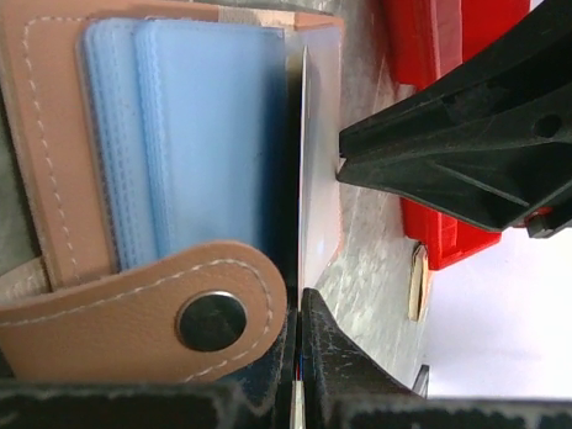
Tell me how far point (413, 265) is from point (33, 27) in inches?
17.11

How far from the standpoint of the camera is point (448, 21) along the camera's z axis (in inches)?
10.00

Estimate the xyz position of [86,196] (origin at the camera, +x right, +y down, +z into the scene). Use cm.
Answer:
(-3.5, -0.3, 8.7)

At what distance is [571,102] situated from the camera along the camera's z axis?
15.3cm

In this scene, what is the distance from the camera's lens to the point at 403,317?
45.9 cm

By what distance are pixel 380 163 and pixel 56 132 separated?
0.435 feet

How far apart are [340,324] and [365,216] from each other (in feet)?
0.220

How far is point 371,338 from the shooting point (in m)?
0.332

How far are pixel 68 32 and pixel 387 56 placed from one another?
249mm

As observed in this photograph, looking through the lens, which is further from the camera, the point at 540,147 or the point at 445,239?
the point at 445,239

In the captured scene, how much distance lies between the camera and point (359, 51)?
0.808 ft

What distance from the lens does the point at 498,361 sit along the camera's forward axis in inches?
27.28

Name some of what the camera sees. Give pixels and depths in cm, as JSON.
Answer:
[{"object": "round snap button", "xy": [212, 319], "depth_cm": 7.9}]

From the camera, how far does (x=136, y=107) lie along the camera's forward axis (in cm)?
9.0

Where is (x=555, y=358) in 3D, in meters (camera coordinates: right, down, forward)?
(0.384, 0.205, 0.659)

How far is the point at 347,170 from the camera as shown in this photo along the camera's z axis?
0.196 m

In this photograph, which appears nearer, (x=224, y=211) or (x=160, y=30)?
(x=160, y=30)

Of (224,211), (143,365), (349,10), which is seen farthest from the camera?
(349,10)
